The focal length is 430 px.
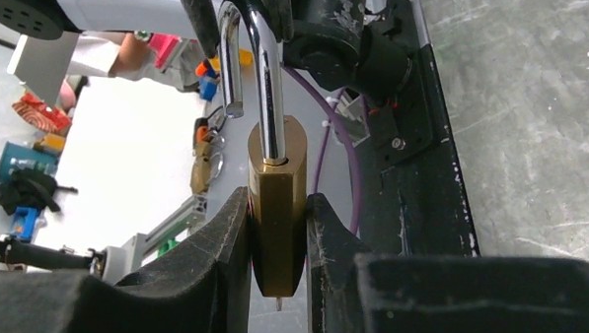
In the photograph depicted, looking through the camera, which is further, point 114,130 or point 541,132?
point 114,130

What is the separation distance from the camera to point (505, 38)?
0.356 metres

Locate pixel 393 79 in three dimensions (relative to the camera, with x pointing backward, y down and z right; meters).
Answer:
(-0.415, -0.086, 0.097)

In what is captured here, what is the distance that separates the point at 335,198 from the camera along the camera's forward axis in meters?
0.479

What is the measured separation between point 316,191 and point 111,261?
60.1cm

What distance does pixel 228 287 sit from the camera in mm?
98

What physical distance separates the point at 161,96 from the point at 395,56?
66.00 inches

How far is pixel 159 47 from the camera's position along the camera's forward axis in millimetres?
1340

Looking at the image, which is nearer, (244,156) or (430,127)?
(430,127)

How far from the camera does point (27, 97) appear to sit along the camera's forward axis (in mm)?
2575

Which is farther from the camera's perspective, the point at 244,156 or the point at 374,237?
the point at 244,156

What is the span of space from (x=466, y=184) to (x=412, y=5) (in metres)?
0.230

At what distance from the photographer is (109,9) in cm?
36.6

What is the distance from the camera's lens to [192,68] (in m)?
1.393

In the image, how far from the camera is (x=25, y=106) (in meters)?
2.524

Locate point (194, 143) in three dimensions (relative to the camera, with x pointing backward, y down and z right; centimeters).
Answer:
(-88.4, -4.8, -20.5)

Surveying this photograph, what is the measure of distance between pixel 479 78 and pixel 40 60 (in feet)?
2.444

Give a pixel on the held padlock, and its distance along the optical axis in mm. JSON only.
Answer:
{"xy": [277, 197], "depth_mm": 112}
